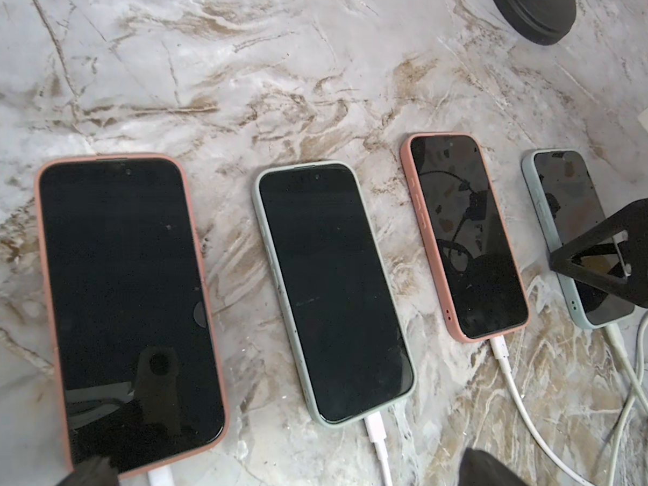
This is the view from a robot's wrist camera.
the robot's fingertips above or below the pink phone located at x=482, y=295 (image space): below
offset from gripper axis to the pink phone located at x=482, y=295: 140 millimeters to the right; 47 millimeters down
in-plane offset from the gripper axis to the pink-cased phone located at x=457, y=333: 117 millimeters to the right; 63 millimeters down
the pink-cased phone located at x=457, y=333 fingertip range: 195 millimeters
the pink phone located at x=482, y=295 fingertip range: 219 millimeters
